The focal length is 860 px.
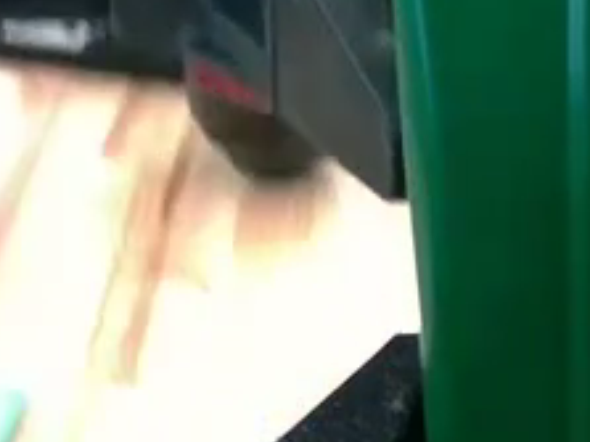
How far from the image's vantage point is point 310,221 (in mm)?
520

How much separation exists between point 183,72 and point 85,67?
0.213ft

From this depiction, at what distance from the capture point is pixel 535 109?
0.226ft

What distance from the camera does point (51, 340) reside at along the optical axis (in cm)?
42.4

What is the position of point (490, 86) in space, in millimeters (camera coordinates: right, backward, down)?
(16, -69, -11)

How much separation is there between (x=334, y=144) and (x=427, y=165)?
0.032m

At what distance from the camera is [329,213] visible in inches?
20.83

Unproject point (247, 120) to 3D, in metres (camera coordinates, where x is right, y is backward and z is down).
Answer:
(-0.025, -0.502, -0.057)

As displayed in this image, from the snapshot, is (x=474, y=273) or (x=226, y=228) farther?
(x=226, y=228)

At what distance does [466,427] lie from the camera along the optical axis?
7.8cm

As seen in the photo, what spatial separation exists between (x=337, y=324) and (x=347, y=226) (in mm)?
88

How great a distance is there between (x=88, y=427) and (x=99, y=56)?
1.074 ft

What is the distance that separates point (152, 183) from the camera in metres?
0.533

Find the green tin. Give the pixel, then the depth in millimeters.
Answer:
(586,160), 69 millimeters

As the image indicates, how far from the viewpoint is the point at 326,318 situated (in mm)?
451

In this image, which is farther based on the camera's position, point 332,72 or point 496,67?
point 332,72

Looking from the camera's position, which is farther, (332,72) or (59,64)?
(59,64)

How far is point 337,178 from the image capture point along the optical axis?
21.99 inches
